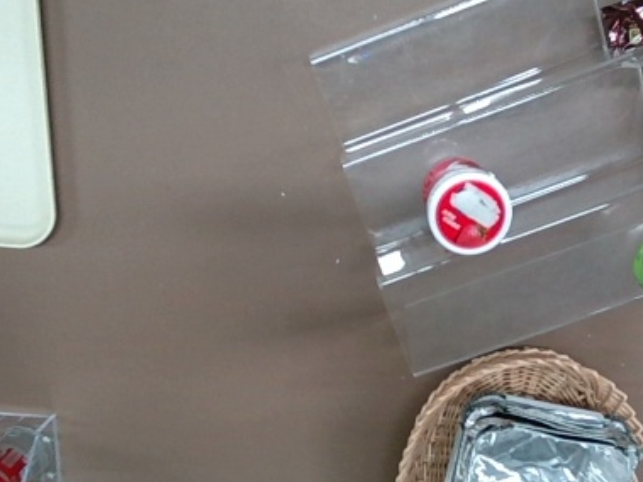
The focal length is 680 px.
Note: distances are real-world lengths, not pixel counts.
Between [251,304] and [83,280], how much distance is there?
14.6 centimetres

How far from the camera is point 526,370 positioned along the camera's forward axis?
0.601 meters

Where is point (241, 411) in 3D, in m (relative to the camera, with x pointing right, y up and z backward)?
(-0.076, -0.163, -0.649)

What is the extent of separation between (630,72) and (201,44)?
349 millimetres

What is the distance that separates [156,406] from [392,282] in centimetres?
25.6

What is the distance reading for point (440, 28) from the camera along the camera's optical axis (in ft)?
1.789

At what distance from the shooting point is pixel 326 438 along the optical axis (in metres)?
0.649

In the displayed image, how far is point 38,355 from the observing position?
0.651 meters

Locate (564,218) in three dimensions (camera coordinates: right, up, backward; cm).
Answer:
(21.1, 2.1, -56.8)

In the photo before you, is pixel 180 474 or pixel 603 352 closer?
pixel 603 352

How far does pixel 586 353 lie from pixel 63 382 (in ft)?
1.602

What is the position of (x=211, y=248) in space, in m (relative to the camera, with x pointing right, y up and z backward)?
(-0.096, -0.007, -0.612)

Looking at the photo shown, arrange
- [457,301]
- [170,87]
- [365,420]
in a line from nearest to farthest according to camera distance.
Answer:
1. [457,301]
2. [170,87]
3. [365,420]

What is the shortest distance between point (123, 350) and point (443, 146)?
1.133 ft

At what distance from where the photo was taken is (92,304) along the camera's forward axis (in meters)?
0.635

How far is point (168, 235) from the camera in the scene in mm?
612

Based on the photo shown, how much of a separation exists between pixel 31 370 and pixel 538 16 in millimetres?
545

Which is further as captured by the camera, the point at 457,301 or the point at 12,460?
the point at 12,460

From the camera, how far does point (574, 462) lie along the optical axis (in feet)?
1.779

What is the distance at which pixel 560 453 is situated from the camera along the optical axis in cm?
54.2

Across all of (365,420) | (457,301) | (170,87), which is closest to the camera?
(457,301)

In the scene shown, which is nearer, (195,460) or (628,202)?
(628,202)

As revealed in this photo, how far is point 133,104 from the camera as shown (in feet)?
1.922
